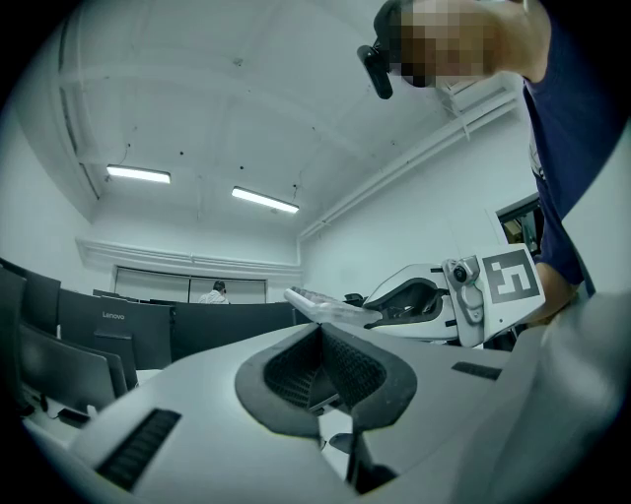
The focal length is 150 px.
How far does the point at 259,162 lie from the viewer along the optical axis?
7.505 feet

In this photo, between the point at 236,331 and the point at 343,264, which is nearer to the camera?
the point at 236,331

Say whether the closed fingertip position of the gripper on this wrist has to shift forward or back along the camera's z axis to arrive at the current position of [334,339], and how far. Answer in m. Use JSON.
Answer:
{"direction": "back", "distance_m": 0.024}

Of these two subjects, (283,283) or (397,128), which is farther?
(283,283)

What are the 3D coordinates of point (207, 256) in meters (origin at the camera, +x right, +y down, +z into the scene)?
(-2.075, 0.111, 2.489)

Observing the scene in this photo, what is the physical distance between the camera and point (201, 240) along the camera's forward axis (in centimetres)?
276.6

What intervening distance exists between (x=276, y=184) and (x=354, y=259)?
215.7cm

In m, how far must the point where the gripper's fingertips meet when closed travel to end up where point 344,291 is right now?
2.947

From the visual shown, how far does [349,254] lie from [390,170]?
1689 millimetres

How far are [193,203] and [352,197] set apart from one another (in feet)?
11.198

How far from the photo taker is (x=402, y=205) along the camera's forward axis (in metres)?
2.164

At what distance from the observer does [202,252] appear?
8.925 feet

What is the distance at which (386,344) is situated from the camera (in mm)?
66

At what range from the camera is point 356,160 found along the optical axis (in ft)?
7.890

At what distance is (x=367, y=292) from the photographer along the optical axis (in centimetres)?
249.0

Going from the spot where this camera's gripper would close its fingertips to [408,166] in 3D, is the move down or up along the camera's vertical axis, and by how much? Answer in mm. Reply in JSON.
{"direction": "up", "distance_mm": 1310}

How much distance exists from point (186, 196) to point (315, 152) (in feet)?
9.213

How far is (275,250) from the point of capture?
3720 mm

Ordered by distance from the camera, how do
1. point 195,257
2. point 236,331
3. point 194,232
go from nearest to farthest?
1. point 236,331
2. point 195,257
3. point 194,232

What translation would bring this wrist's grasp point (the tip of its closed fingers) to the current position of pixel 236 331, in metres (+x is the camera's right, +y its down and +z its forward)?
(-0.374, 0.320, 0.479)

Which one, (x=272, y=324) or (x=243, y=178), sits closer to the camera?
(x=272, y=324)

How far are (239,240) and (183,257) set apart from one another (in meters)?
1.268

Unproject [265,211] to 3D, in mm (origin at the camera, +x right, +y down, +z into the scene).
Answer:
(-1207, -961, 3431)

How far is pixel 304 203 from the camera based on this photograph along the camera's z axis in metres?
3.390

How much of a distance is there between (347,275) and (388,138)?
258.4cm

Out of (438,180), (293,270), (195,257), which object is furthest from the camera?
(293,270)

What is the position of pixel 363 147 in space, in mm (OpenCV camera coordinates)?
(792, -1725, 2111)
